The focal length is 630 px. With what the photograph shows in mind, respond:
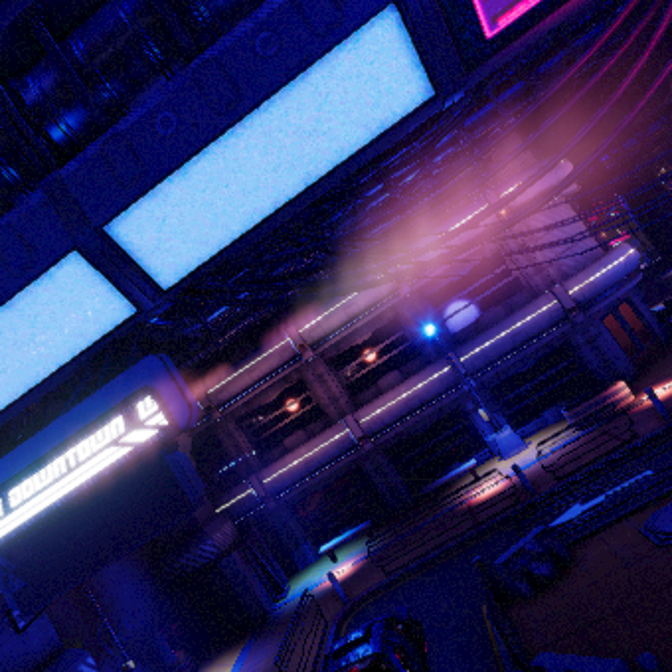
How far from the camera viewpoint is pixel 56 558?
655 centimetres

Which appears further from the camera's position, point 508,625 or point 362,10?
point 508,625

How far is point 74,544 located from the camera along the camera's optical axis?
6.54m

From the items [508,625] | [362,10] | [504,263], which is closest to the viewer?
[362,10]

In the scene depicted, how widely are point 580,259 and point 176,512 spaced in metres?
24.9

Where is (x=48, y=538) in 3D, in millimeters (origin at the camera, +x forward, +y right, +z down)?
(6567, -3212, 2263)

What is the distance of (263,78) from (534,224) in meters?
22.0

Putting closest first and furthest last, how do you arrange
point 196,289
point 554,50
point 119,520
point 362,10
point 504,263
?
point 119,520 → point 362,10 → point 196,289 → point 554,50 → point 504,263

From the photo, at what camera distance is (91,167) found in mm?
8074

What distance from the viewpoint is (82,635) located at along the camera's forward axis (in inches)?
756

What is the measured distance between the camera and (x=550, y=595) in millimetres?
13588

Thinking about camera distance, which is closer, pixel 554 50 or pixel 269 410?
pixel 554 50

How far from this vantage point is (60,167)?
28.5ft

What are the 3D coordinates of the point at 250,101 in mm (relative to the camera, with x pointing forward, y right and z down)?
(7877, -1113, -2886)

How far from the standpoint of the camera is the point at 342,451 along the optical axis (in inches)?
1088

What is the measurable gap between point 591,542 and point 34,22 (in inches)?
580

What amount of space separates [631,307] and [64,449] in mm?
27685

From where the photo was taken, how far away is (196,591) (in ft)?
77.9

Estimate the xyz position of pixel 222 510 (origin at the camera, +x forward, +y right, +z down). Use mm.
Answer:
(27834, -5246, 7947)

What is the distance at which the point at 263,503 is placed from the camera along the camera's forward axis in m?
27.7

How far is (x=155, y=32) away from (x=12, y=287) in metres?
3.90

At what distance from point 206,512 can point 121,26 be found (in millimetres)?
21446

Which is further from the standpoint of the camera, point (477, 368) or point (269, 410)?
point (269, 410)
